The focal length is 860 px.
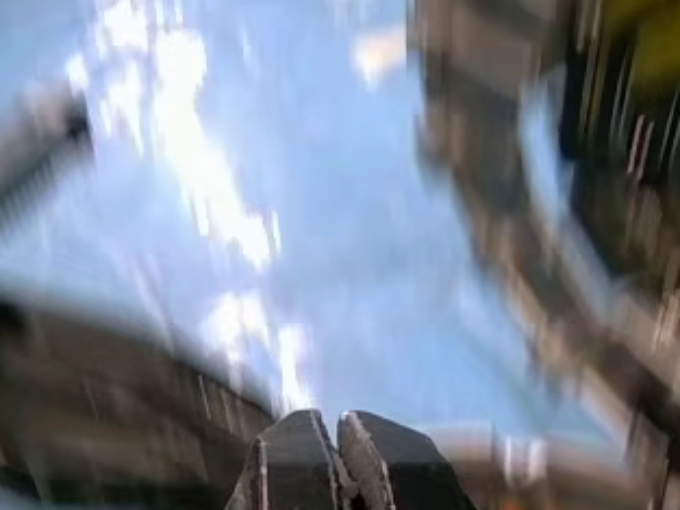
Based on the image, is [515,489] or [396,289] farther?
[396,289]

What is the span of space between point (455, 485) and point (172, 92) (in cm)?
35.5

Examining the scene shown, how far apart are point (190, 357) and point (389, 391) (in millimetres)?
89

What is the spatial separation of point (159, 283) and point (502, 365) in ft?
0.409

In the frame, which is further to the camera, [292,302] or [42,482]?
[292,302]

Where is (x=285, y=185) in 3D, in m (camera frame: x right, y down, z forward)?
(-0.019, -0.023, 0.302)

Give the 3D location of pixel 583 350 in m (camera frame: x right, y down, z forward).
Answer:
(0.031, 0.013, 0.113)

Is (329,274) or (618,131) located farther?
(329,274)

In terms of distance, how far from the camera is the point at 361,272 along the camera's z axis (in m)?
0.245

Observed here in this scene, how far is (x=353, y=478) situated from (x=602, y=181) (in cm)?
4.5

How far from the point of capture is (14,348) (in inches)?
4.55

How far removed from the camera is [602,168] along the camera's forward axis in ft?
0.333

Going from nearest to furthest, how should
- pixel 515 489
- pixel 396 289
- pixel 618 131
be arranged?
1. pixel 618 131
2. pixel 515 489
3. pixel 396 289

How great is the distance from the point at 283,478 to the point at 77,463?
4.2 cm

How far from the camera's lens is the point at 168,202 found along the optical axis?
32.1 centimetres

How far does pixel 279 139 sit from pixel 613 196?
9.37 inches

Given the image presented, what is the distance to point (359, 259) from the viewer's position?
0.250m

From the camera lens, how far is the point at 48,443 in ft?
0.347

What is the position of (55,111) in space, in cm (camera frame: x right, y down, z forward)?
(-5.2, -2.6, 15.5)

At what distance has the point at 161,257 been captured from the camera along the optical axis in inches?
11.44

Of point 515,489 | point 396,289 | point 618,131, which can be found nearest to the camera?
point 618,131

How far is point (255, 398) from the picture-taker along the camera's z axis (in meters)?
0.119

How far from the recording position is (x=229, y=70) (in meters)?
0.406
